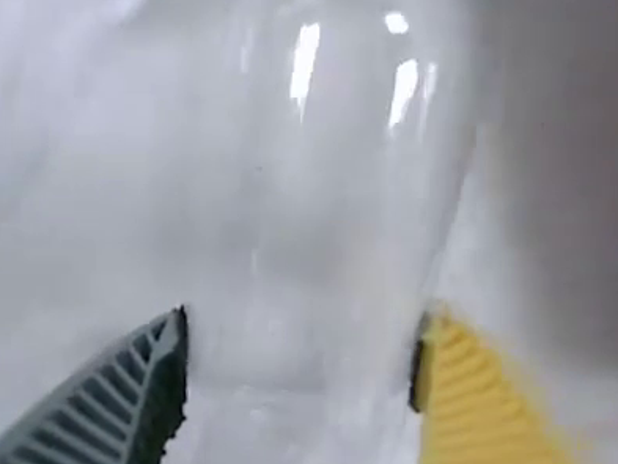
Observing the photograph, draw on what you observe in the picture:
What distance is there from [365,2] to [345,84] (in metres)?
0.01

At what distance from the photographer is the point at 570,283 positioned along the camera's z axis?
149mm

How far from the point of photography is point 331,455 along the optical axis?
6.38 inches

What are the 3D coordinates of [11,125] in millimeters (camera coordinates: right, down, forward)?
(-57, -21, 133)

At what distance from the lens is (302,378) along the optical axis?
14.6 centimetres

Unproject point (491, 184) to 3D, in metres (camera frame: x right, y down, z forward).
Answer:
(0.035, -0.009, 0.141)

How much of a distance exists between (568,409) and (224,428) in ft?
0.25

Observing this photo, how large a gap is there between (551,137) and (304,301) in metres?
0.06

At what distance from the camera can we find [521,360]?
0.15 metres

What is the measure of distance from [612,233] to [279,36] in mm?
76

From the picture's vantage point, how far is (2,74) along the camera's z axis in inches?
5.09

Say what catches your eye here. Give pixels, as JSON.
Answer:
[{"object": "clear bottle", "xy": [345, 128]}]

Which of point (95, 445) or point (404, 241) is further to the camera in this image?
point (404, 241)

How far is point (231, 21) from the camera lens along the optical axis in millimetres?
127

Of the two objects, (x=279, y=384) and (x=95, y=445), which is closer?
(x=95, y=445)

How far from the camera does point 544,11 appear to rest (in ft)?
0.42

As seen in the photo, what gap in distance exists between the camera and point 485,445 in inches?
3.83

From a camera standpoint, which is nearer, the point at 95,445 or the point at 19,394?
the point at 95,445
